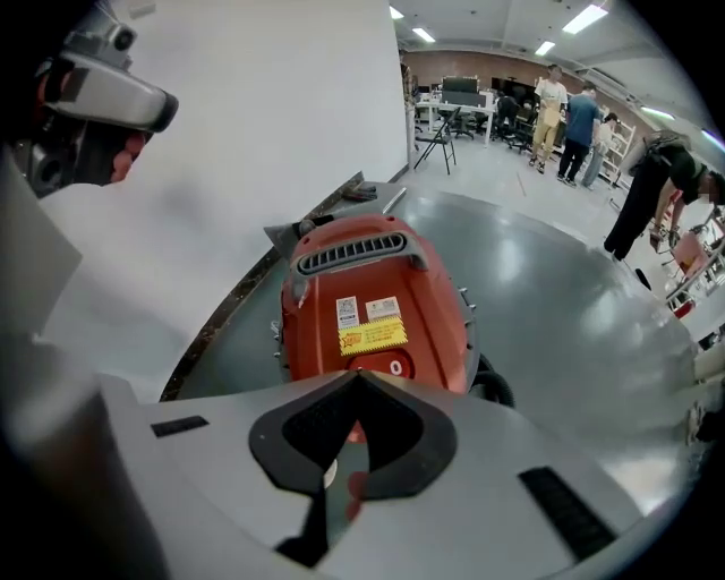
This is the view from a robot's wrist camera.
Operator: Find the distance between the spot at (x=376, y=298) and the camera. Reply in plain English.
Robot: From where the picture was taken, the spot at (x=376, y=298) is about 17.3cm away.
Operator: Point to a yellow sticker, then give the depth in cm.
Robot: (x=374, y=335), 15.6cm
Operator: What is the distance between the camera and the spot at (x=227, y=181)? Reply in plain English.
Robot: The camera is separated from the spot at (x=227, y=181) by 51.6cm.
